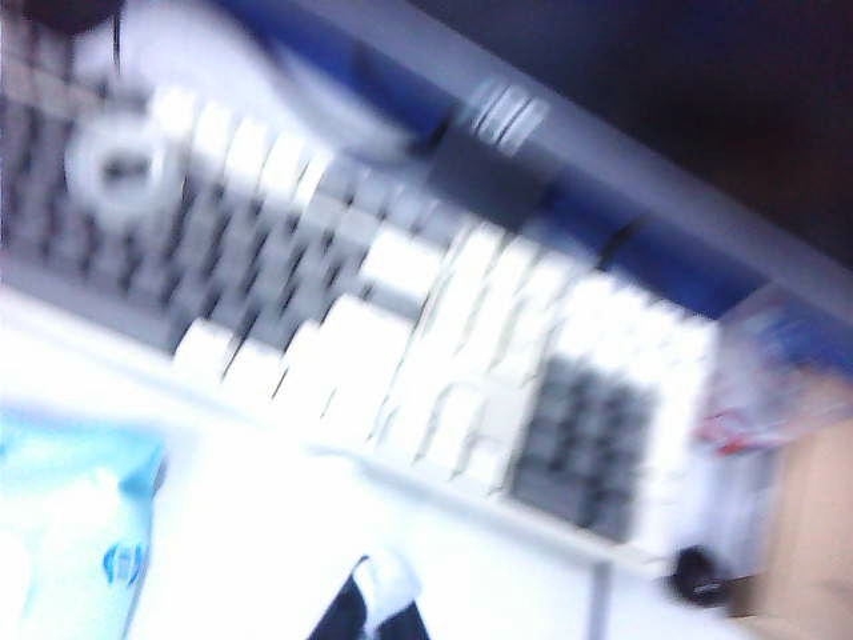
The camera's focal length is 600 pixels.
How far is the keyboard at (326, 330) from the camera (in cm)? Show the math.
True size ≈ 14.2 cm
Endpoints: (283, 428), (395, 179)
Size in pixels = sqrt((395 - 283)^2 + (428 - 179)^2) = 273 px
Distance = focal length * true size / size in pixels = 600 * 14.2 / 273 = 31.2 cm
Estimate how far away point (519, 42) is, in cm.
17.4
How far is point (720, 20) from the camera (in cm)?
14.6
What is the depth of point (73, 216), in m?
0.281
